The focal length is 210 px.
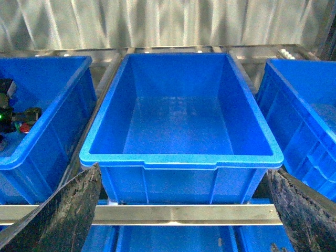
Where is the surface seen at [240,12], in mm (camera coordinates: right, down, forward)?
(388, -618, 1110)

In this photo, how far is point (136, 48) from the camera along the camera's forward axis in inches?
47.83

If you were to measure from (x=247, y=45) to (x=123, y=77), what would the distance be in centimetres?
89.5

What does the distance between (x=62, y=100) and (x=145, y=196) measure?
0.305m

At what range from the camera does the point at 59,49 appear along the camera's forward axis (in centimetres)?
124.3

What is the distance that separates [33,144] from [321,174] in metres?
0.567

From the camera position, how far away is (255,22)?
1.131 m

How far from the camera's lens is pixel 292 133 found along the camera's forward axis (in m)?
0.506

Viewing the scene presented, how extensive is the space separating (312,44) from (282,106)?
0.920m

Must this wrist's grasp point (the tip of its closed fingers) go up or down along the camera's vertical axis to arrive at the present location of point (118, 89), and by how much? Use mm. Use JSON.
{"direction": "up", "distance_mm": 127}

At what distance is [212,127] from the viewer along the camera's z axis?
66.8 cm

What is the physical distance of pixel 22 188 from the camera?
1.332 feet

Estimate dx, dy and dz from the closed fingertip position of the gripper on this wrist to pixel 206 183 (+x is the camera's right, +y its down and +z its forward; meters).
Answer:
(0.066, 0.084, 0.300)

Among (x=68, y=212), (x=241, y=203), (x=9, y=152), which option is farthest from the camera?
(x=9, y=152)

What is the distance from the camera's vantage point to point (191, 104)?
772 mm

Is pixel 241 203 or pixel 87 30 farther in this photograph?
pixel 87 30

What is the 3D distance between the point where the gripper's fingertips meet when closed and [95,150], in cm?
32.5

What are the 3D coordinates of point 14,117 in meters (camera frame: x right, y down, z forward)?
(-0.434, -0.030, 0.586)

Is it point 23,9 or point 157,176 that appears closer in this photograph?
point 157,176

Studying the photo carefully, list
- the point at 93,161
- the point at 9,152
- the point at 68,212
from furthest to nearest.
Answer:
the point at 9,152
the point at 93,161
the point at 68,212

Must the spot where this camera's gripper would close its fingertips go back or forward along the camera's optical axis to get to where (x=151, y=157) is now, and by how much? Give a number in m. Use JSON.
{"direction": "forward", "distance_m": 0.254}

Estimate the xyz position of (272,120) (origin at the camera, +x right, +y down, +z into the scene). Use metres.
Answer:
(0.308, -0.024, 0.613)

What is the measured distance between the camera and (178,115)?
0.719 metres

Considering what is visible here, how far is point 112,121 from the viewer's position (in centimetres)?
49.1

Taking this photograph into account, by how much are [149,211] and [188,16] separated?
105.7 centimetres

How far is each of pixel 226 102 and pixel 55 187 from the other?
53.1 centimetres
